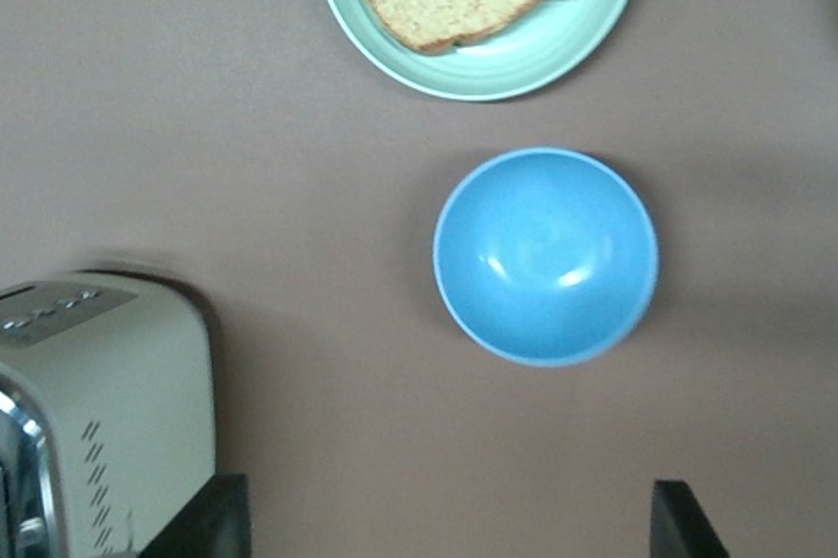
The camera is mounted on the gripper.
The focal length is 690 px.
<question>Is there more horizontal room between the toaster and the right edge of the photo than between it and the left edge?</question>
<answer>yes</answer>
<question>If the toaster were slid sideways to the farther side edge of the photo, which edge would it reach, left or right?</question>
<answer>right</answer>
<question>Which side should I shove the round matte blue bowl at [546, 256] from, left or right, so it slides out of the frame across the closer side edge?</question>
<answer>left</answer>
